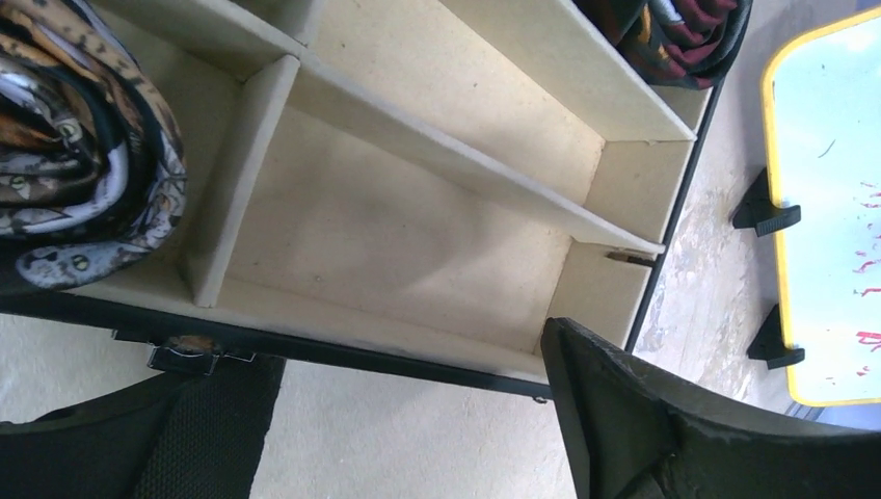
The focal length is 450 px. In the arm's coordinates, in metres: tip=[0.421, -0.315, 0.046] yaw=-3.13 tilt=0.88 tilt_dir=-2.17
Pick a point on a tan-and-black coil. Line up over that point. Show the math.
Tan-and-black coil: at (84, 135)
Spot straight below the gripper: (419, 327)
Error right in the picture ~ -0.082 m
Error up in the picture ~ 0.054 m
Picture right, in the arm's axes = (cos(yaw), sin(yaw)) = (cos(-3.13), sin(-3.13)) = (-1.000, -0.012)
Picture up, in the arm's axes = (-sin(yaw), cos(yaw)) = (0.012, -1.000)
Move = error right * picture right + error up * picture up = -0.082 * (-1.000, -0.012) + 0.054 * (0.012, -1.000) = (0.083, -0.053) m
Target = tip + move = (0.421, -0.315) + (0.083, -0.053) = (0.504, -0.368) m
Length of the move = sqrt(0.083**2 + (-0.053)**2) = 0.098 m
Lined up before the move (within 0.02 m)? 0.098 >= 0.02, so no
